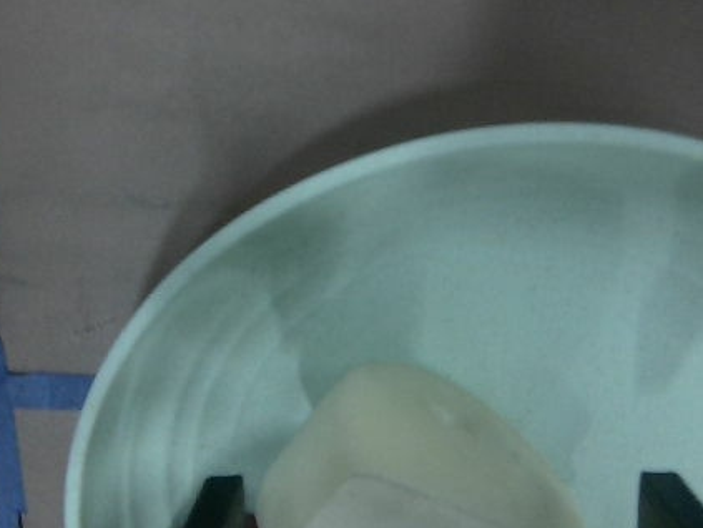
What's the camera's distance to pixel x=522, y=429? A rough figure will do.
0.18 m.

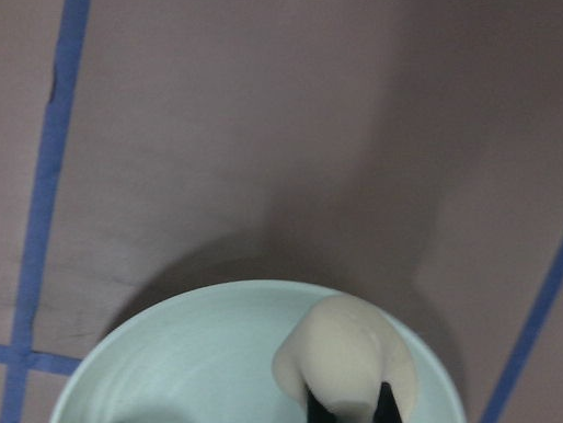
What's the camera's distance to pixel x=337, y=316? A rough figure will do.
0.16 m.

